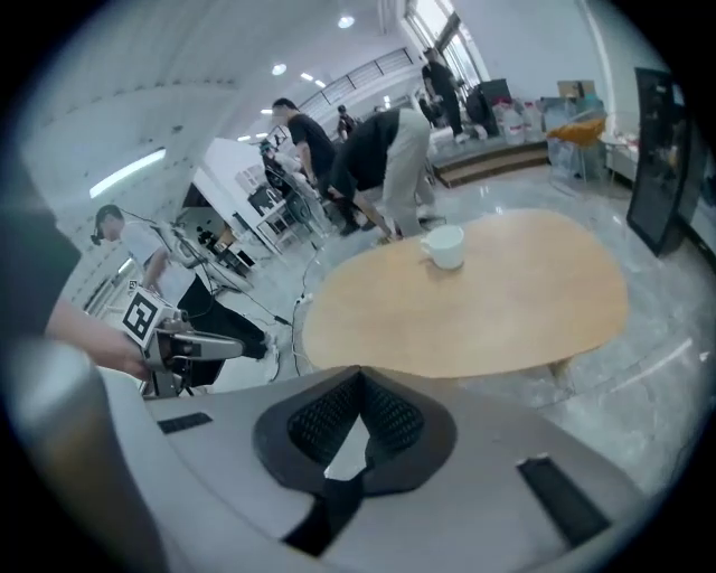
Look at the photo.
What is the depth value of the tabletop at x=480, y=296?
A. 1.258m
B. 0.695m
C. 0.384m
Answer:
C.
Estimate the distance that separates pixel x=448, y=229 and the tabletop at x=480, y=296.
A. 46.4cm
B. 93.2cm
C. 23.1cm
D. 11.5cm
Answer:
C.
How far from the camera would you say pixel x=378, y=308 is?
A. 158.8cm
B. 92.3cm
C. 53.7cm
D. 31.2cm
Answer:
C.
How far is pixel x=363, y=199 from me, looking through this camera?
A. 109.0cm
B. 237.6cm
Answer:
A.
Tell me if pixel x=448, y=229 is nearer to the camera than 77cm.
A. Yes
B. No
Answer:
A.
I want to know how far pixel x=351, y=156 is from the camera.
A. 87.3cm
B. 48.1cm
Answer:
A.
